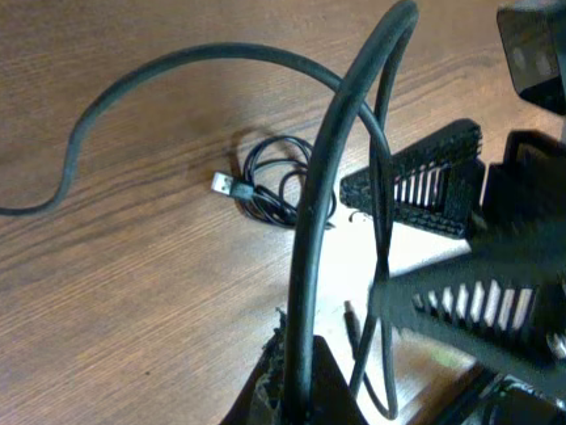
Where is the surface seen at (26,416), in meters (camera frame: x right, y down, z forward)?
(-0.150, 0.120, 0.259)

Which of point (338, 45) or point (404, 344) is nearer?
point (338, 45)

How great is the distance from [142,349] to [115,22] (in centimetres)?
20.6

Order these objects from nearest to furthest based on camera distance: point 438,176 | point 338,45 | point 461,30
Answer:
point 438,176 → point 338,45 → point 461,30

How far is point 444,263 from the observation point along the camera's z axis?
0.14m

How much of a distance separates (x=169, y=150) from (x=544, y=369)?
234mm

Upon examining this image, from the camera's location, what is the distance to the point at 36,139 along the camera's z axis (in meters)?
0.24

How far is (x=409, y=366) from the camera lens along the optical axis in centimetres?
41.5

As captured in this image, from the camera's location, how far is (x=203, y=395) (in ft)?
1.02

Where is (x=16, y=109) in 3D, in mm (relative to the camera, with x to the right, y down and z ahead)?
(-145, -56, 239)

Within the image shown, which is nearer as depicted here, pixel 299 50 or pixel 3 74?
pixel 3 74

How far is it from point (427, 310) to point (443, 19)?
1.118ft

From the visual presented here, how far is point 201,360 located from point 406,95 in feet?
0.92

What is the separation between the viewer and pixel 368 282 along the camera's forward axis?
1.238 ft

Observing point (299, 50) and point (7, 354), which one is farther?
point (299, 50)

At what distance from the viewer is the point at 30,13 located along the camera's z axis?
0.776 feet

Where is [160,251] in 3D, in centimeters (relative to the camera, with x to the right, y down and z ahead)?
(-8.0, 2.5, 28.5)

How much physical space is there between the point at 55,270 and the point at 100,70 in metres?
0.12

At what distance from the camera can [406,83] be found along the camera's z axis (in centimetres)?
37.4

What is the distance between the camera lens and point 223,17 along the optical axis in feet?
0.94

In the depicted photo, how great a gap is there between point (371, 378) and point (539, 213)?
271 millimetres

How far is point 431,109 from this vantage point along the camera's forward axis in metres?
0.39

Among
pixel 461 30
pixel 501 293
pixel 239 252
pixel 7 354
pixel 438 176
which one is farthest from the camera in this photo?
pixel 461 30
